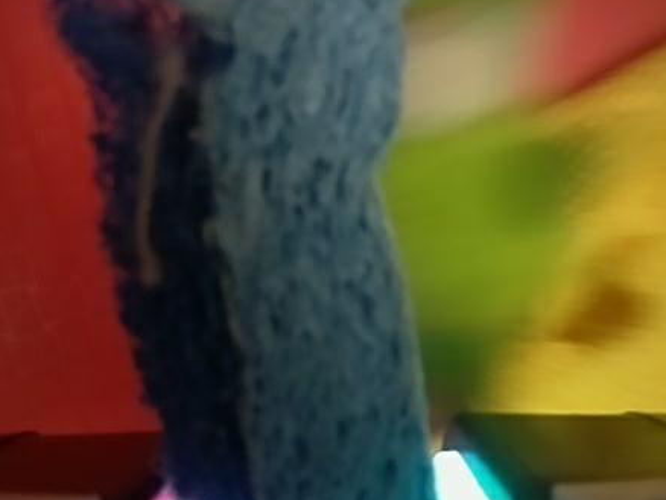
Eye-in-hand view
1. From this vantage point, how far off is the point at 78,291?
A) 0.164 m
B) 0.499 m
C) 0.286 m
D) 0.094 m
D
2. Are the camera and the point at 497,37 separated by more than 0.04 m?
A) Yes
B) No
A
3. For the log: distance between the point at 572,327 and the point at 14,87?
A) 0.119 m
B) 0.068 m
A
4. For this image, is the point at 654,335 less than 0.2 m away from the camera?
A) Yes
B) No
A
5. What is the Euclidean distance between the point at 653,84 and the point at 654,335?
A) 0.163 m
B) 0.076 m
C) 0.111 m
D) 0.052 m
D
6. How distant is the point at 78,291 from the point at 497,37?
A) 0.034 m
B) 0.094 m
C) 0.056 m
B
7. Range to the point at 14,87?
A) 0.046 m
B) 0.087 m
B
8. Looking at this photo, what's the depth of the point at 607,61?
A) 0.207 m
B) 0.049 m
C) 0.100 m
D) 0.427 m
C
